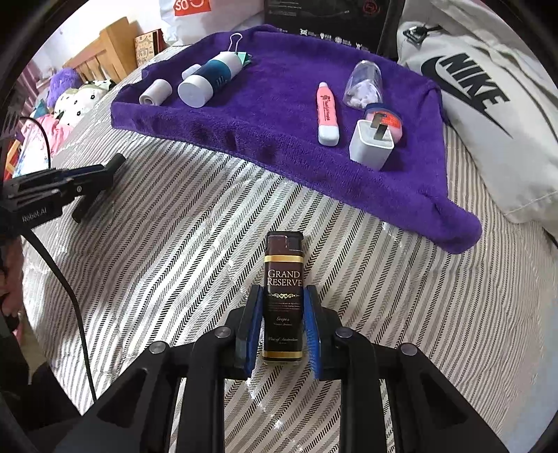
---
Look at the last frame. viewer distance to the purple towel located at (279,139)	120 mm
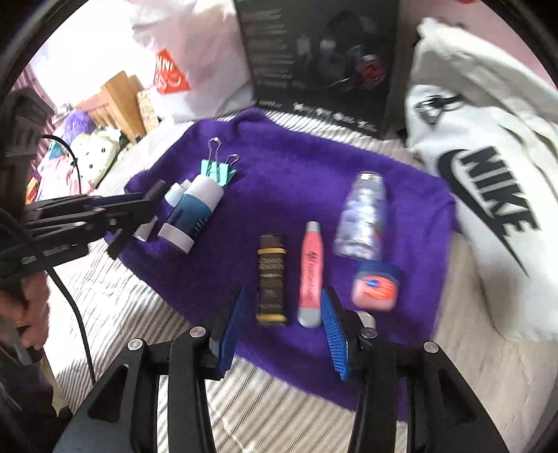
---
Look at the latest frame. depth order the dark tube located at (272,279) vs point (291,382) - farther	the dark tube located at (272,279)
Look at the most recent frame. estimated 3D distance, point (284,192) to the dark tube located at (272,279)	95 mm
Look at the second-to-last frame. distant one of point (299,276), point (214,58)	point (214,58)
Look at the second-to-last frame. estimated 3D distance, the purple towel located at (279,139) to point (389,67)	203 mm
